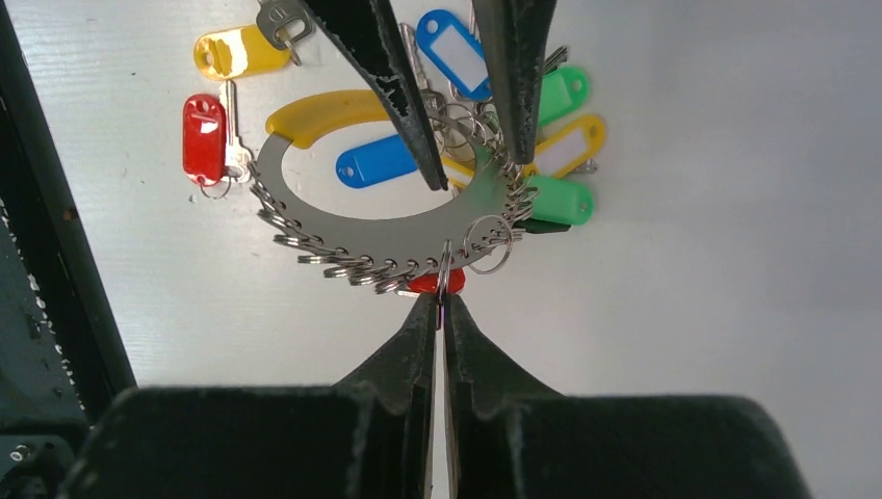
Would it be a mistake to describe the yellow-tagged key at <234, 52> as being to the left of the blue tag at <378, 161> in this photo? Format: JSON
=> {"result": "no"}
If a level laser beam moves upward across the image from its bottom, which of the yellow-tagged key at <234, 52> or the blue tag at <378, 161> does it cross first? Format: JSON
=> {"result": "the blue tag"}
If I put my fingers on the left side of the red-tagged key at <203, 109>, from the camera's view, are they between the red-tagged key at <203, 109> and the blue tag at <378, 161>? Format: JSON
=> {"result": "no"}
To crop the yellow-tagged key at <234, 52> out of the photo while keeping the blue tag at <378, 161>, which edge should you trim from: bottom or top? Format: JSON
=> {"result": "top"}
